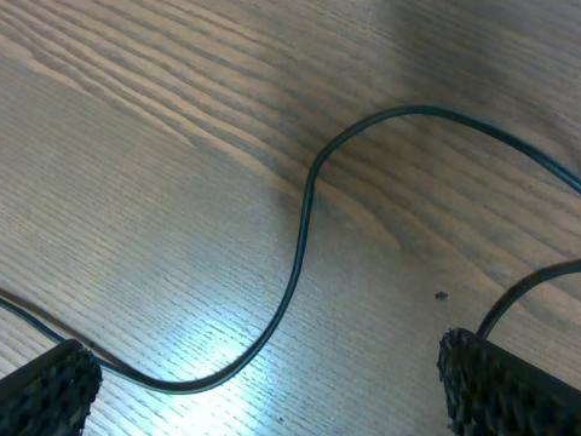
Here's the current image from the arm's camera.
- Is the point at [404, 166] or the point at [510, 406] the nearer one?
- the point at [510, 406]
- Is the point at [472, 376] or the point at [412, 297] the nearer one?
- the point at [472, 376]
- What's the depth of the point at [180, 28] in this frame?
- approximately 23.8 cm
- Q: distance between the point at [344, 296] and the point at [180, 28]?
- approximately 18.9 cm
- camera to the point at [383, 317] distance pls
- approximately 22.5 cm
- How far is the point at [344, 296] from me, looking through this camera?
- approximately 22.6 cm
